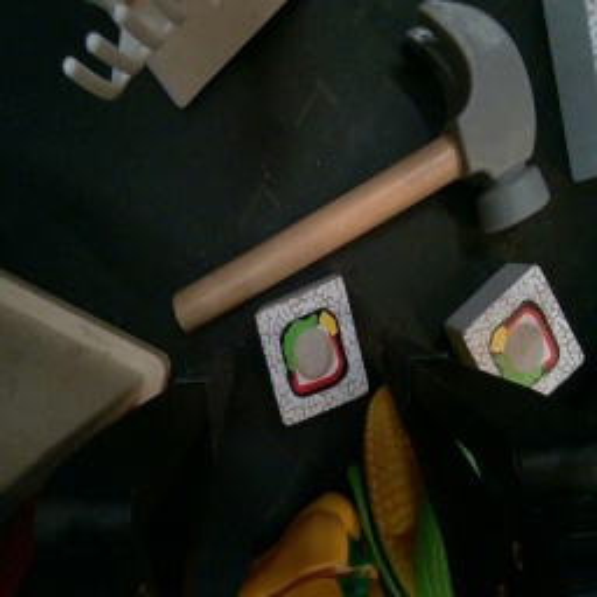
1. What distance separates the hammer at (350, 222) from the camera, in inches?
About 6.3 inches.
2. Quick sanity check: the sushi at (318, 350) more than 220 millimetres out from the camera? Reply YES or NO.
NO.
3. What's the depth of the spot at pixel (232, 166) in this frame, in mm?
About 173 millimetres.
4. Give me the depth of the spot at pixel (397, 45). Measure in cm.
About 16.8 centimetres.
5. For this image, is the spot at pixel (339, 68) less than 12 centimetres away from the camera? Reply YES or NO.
NO.
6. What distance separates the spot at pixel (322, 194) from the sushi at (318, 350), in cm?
About 5.5 centimetres.
